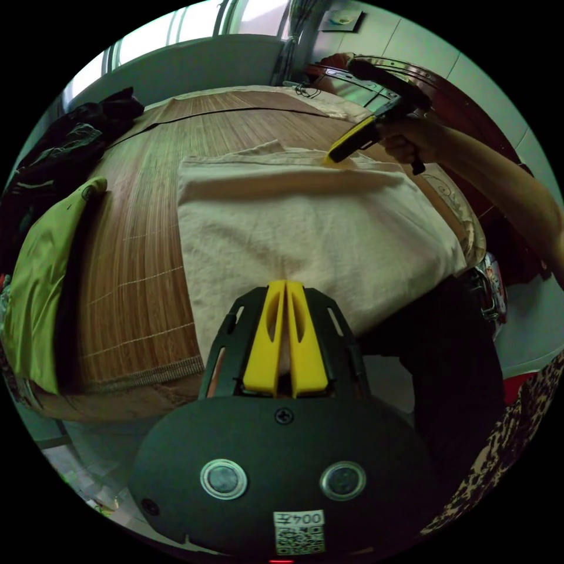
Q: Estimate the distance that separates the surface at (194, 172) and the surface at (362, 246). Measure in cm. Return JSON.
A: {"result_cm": 53.7}
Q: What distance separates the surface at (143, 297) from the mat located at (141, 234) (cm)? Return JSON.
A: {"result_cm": 17.7}
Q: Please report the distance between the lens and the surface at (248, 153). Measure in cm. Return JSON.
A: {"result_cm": 48.2}
